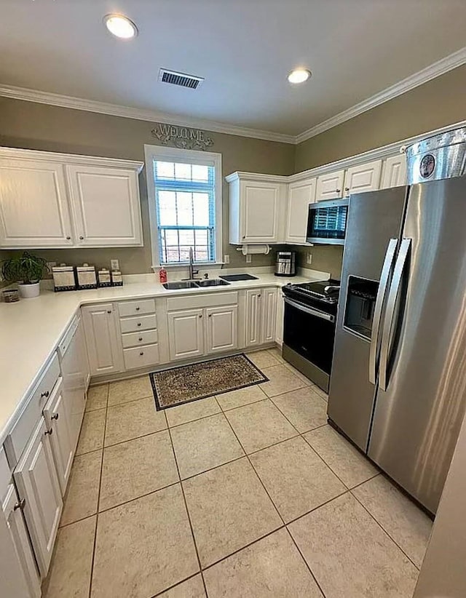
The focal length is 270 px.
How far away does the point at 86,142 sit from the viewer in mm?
2750

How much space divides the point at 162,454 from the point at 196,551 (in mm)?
681

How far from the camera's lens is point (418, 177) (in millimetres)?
1593

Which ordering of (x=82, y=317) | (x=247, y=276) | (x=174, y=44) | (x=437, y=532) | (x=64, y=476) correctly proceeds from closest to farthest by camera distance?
(x=437, y=532)
(x=64, y=476)
(x=174, y=44)
(x=82, y=317)
(x=247, y=276)

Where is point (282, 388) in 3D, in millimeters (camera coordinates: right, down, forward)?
(492, 899, 2693)

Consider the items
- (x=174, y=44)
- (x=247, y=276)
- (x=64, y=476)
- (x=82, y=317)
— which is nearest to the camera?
(x=64, y=476)

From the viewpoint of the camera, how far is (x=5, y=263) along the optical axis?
2414 mm

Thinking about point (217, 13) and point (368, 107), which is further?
point (368, 107)

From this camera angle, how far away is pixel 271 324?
338 cm

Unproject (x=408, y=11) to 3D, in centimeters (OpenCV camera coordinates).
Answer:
(101, -166, 155)

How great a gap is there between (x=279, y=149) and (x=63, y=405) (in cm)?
371

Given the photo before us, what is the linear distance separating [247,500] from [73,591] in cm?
89

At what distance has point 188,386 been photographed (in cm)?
273

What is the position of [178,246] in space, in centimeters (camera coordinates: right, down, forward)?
(-69, -66, 339)

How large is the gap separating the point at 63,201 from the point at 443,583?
334cm

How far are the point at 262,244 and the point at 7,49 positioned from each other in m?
2.82

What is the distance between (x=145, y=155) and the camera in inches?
118

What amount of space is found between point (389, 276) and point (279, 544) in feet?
5.01

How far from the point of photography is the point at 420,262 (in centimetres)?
138

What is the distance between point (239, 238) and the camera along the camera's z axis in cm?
334

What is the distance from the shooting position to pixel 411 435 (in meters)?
1.52

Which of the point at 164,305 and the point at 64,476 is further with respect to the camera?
the point at 164,305
